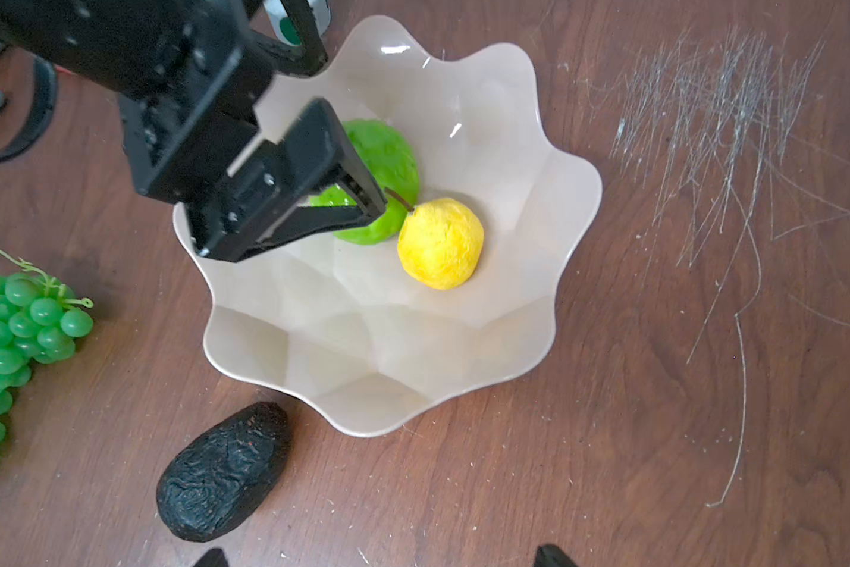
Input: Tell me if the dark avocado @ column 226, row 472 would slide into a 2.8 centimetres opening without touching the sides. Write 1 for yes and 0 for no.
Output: 0
